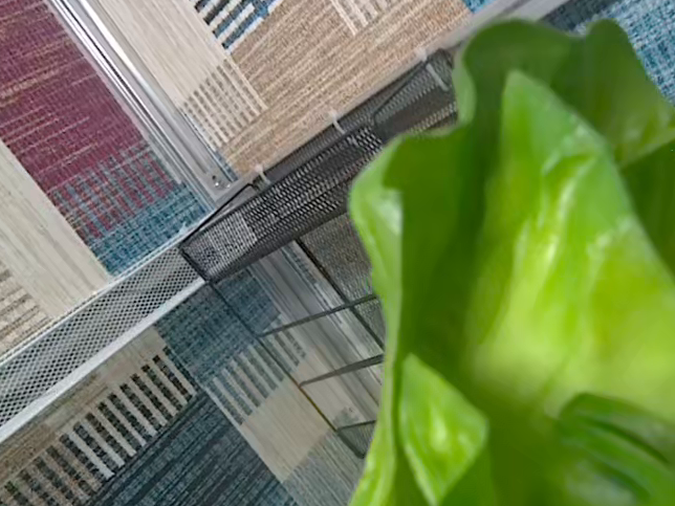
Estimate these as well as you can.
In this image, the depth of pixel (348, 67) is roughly 28 in.
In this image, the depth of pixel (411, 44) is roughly 26 in.
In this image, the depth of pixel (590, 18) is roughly 21 in.
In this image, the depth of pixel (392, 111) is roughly 26 in.
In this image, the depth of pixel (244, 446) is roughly 34 in.
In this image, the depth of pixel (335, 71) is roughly 29 in.
